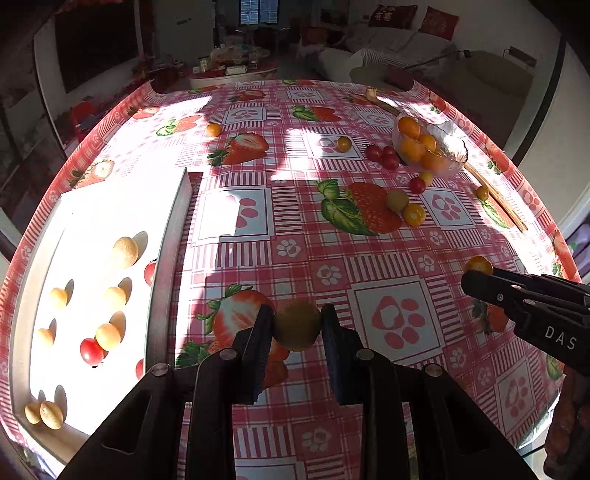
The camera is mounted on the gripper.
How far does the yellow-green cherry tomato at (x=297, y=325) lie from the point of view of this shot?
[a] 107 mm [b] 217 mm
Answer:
[a]
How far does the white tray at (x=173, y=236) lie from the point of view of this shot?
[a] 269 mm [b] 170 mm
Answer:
[b]
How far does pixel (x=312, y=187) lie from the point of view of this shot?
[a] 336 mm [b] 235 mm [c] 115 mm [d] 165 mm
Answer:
[b]
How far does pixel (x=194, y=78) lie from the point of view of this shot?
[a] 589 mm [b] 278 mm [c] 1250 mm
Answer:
[c]
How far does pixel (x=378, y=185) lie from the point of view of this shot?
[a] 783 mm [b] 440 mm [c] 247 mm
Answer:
[c]
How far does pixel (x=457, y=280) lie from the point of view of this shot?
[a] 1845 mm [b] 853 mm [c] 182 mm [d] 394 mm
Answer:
[c]
